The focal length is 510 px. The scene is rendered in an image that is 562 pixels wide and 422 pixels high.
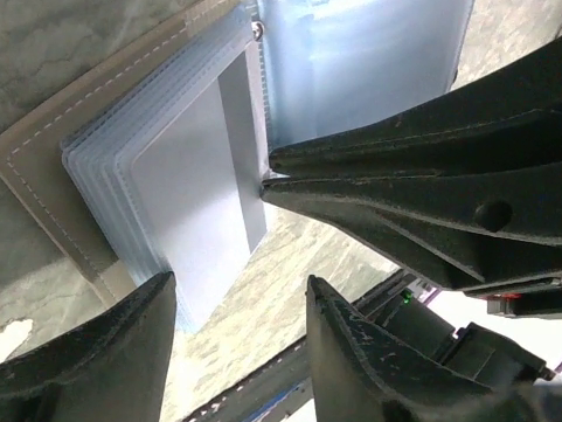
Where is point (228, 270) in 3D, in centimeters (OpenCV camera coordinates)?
(-1.9, 2.2, 18.3)

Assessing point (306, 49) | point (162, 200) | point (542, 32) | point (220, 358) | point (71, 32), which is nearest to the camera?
point (71, 32)

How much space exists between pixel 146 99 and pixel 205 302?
0.079 metres

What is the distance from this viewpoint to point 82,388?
7.2 cm

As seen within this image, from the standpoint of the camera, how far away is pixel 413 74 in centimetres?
17.0

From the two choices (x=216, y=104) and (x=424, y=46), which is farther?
(x=424, y=46)

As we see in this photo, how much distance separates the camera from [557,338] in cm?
66.6

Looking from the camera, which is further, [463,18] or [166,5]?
[463,18]

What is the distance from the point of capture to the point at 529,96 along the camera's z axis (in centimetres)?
13.2

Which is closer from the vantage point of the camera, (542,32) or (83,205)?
(83,205)

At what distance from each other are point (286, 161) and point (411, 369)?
0.106 metres

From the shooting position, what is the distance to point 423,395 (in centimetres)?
6.6

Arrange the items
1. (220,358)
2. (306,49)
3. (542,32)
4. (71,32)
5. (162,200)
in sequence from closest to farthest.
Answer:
1. (71,32)
2. (162,200)
3. (306,49)
4. (220,358)
5. (542,32)

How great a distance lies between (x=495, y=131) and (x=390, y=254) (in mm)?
63

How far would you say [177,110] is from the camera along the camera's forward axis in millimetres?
123

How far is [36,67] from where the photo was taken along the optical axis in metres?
0.109

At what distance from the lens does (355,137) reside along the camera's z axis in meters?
0.161

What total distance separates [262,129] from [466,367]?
0.349 m

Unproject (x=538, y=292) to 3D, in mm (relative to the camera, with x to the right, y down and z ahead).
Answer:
(86, 28, 171)

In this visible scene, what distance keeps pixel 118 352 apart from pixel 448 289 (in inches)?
5.18

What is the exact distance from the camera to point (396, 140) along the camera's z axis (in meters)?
0.153

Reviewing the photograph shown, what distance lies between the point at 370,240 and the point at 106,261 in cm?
9.2

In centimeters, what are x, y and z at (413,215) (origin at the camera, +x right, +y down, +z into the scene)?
(3.8, 0.1, 14.7)
